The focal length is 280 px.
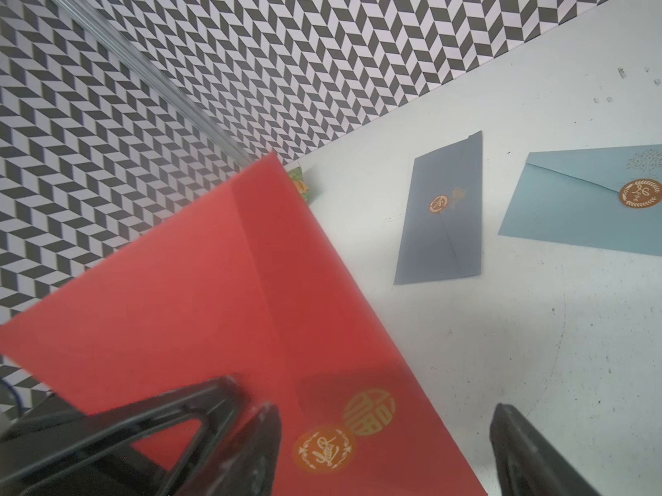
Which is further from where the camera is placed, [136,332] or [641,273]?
[641,273]

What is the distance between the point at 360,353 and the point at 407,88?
1.865 feet

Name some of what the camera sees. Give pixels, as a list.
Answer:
- gold seal [324,448]

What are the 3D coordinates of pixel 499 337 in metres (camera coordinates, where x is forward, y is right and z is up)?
(0.230, 0.153, -0.076)

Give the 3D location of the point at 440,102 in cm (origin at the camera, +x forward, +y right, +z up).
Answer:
(47.0, 19.5, 23.6)

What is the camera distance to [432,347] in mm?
267

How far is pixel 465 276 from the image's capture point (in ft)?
0.918

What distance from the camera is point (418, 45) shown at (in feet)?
1.593

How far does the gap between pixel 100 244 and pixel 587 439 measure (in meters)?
0.772

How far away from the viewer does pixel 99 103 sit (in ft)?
2.110

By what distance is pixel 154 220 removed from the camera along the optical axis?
26.99 inches

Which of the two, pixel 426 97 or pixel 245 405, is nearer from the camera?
pixel 245 405

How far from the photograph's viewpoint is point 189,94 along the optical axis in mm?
751

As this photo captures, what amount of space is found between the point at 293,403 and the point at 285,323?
0.036 m

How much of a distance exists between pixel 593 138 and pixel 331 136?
0.538m

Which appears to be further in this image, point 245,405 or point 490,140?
point 490,140

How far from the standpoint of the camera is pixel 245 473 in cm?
7.3

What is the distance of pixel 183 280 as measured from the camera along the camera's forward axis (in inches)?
4.28
